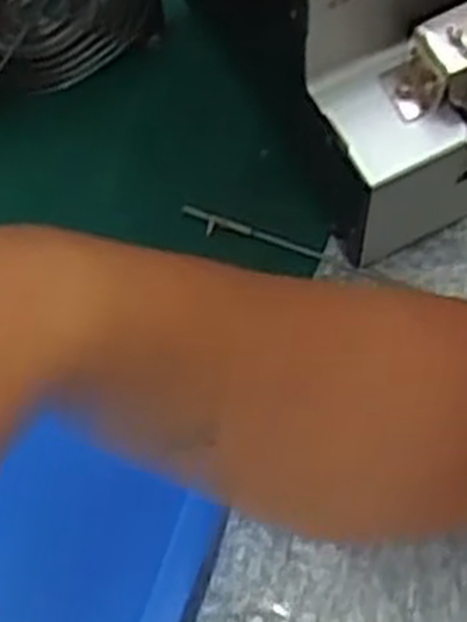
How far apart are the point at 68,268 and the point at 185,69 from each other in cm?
30.5

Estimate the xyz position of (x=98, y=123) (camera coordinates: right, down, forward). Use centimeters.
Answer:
(-6.9, -9.6, 54.9)

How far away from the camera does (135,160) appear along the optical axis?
55.3 cm

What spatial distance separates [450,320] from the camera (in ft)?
1.194

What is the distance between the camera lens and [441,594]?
16.82 inches

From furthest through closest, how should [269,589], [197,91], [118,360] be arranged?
[197,91] → [269,589] → [118,360]

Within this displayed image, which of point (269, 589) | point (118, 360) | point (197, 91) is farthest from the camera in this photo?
point (197, 91)

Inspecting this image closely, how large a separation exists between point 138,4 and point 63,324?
312 millimetres

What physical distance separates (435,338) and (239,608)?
152 millimetres

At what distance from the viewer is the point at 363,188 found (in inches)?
16.50

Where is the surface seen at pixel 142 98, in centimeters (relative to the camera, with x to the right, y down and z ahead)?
(-4.6, -10.7, 53.9)

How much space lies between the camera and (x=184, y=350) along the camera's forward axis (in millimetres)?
262

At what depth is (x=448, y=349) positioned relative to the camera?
0.352m

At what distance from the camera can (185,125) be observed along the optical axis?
0.539 meters

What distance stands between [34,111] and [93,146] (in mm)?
35

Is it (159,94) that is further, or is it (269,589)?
(159,94)

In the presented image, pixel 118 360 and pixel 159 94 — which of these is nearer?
pixel 118 360

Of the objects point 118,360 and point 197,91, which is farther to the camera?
point 197,91

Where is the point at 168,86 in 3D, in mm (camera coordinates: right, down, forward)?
(-32, -113, 535)

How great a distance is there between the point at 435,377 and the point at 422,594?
0.126 meters

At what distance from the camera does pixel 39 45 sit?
51.0 cm

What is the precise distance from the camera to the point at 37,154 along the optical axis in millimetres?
553

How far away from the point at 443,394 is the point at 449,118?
134mm
